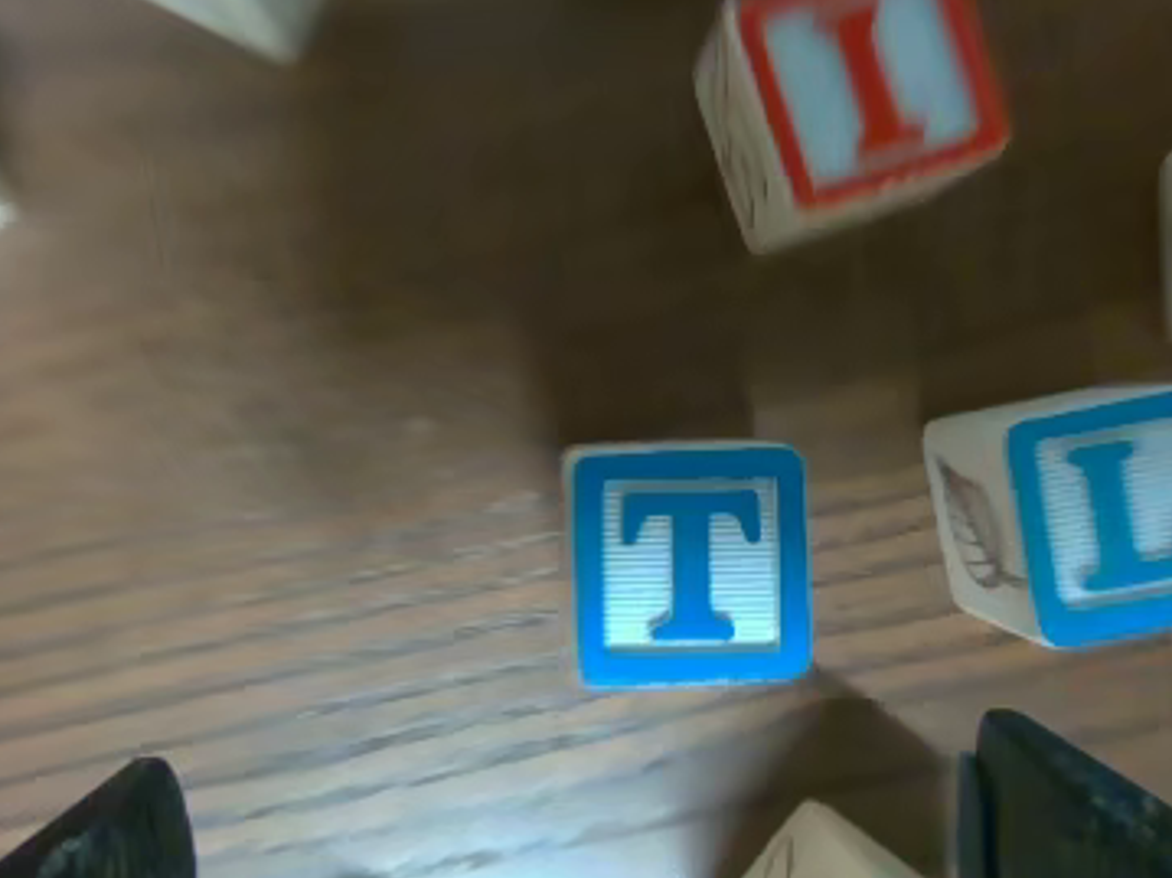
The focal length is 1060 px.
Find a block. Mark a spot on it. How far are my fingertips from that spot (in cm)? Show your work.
Where the fingertips would meet: pixel (546, 834), depth ≈ 9.5 cm
Block: pixel (843, 70), depth ≈ 13.4 cm
Ahead = object depth − fingertip depth = 13.4 − 9.5 = 3.9 cm
Right of the fingertips ≈ 3.8 cm
Down from the fingertips ≈ -8.3 cm
Total distance = √(ahead² + right² + down²) = √(3.9² + 3.8² + (-8.3)²) = 9.9 cm
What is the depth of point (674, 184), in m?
0.165
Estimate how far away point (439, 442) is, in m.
0.165
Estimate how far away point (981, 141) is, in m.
0.135
